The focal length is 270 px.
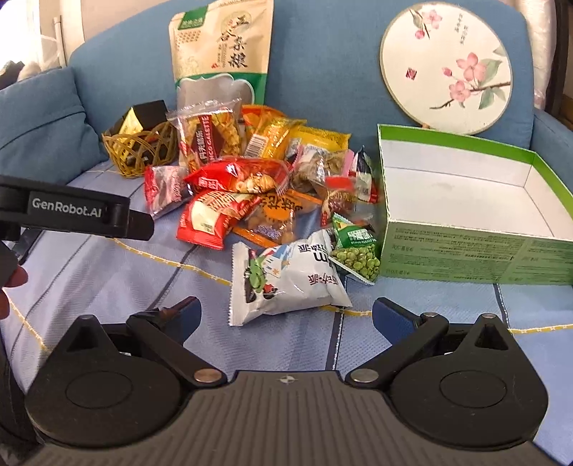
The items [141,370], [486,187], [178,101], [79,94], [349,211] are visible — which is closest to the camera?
[141,370]

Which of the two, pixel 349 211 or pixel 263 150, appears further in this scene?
pixel 263 150

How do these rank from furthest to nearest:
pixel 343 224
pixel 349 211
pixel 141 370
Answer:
pixel 349 211 → pixel 343 224 → pixel 141 370

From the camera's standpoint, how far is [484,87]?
254 millimetres

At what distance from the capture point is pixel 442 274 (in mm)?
214

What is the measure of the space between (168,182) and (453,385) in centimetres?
32.8

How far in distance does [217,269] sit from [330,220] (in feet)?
0.395

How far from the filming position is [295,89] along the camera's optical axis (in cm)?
36.3

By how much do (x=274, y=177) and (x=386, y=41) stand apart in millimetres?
258

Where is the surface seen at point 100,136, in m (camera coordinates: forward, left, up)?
(0.503, 0.461, 0.244)

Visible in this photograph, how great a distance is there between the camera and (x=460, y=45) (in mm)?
236

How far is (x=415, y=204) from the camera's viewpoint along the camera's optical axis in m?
0.301

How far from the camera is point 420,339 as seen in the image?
0.073 meters

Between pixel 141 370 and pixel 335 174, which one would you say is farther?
pixel 335 174

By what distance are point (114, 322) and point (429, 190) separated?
1.284 feet

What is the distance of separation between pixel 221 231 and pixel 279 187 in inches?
2.77

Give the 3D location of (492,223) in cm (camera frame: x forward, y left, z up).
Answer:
(26.2, -25.3, 1.6)

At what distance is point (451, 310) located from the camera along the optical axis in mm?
194

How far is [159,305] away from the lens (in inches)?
8.40

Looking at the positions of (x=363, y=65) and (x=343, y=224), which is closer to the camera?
(x=343, y=224)

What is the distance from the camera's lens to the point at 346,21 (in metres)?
0.295

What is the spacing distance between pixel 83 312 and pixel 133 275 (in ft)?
0.227

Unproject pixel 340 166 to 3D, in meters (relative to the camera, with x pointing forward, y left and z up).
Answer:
(0.303, -0.060, 0.082)
